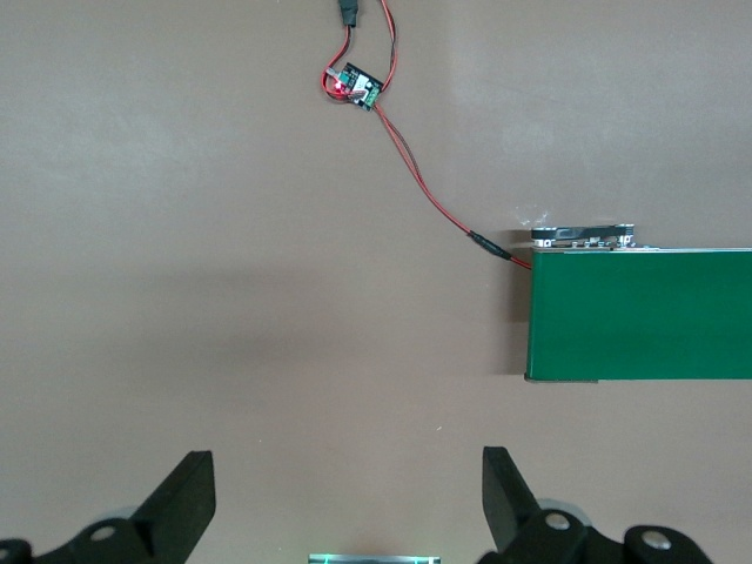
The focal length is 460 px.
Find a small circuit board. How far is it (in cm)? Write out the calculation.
Location: (364, 88)
Endpoints: (339, 75), (376, 98)
Span in the image = √((376 − 339)² + (98 − 75)²) = 44 px
Real span ≈ 4.9 cm
Depth = focal length × real span / span in the image = 460 × 4.9 / 44 = 51.2 cm
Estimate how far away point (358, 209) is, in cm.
56.0
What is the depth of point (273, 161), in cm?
55.1
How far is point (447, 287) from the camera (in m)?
0.58
